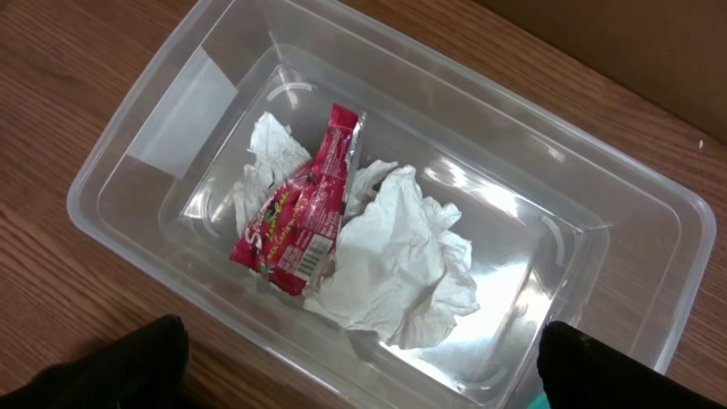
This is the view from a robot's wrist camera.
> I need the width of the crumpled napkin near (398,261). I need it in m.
approximately 0.102 m
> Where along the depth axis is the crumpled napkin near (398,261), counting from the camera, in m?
approximately 0.265 m
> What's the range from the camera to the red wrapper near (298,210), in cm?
approximately 26.7 cm
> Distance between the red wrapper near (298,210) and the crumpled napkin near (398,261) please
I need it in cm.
approximately 8.1 cm
